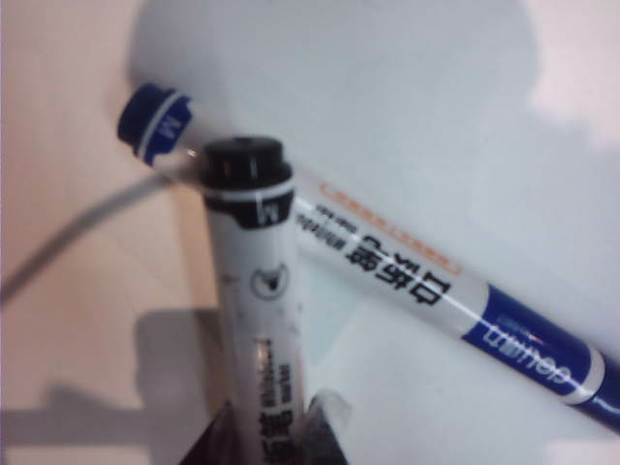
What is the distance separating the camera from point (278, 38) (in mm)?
90

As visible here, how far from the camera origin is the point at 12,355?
11.1 centimetres

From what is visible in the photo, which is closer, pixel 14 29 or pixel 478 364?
pixel 14 29

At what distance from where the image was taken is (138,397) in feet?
0.377

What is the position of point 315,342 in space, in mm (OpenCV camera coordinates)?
(0, 28, 111)

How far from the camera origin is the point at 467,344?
11.3 cm

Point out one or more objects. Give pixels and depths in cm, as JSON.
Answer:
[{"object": "black-capped marker", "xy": [254, 310], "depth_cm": 7.5}, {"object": "blue-capped marker", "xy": [407, 276], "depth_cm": 9.4}]

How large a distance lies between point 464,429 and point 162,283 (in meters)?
0.089

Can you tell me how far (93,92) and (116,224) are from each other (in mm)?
29

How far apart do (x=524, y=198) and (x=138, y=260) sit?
0.091 metres

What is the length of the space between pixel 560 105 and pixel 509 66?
0.015 m

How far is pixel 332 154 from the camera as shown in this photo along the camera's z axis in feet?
0.319

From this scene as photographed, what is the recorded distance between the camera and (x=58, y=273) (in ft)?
0.342

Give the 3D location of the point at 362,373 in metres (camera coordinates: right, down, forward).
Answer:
(0.012, 0.037, 0.114)

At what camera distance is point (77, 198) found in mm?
99

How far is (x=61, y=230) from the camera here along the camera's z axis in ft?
0.332
